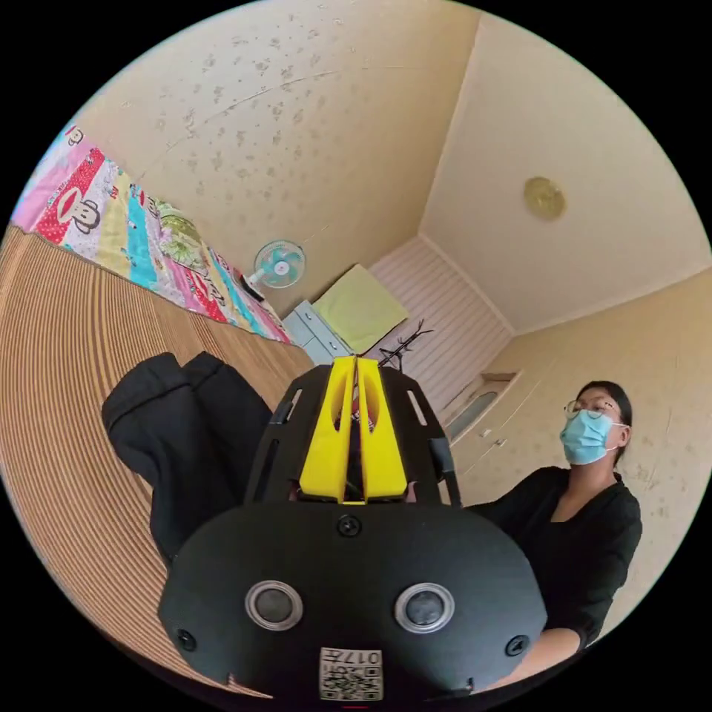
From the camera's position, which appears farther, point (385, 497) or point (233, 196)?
point (233, 196)

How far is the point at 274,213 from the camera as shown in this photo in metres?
1.40

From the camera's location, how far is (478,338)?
10.699 ft

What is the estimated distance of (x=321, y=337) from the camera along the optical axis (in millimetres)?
2843

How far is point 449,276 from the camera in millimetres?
3323

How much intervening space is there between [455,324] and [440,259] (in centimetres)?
120.9

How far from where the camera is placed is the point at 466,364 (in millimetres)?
3251

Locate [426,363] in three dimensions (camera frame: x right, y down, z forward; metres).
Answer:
(1.080, -0.004, 3.275)

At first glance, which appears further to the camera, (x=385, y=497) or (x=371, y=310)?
(x=371, y=310)

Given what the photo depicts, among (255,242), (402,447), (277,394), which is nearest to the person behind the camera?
(402,447)

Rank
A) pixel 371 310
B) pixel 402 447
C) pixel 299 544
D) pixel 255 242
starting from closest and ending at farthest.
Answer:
pixel 299 544 < pixel 402 447 < pixel 255 242 < pixel 371 310

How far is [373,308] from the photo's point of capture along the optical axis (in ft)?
9.73

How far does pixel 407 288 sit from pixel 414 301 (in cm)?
26.0

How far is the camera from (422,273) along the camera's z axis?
3331 millimetres

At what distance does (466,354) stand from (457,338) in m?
0.31

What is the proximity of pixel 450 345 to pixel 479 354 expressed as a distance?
0.56 metres

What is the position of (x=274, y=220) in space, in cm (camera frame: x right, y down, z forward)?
(-72.6, -122.5, 146.5)

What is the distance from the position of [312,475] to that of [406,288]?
11.836 ft

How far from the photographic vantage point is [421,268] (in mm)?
3334

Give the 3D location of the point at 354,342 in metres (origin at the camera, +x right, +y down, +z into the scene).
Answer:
(-0.066, -0.309, 2.975)

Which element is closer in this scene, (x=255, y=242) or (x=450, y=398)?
(x=255, y=242)

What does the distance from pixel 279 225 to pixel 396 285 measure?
2.23 metres

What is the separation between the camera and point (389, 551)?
0.04m
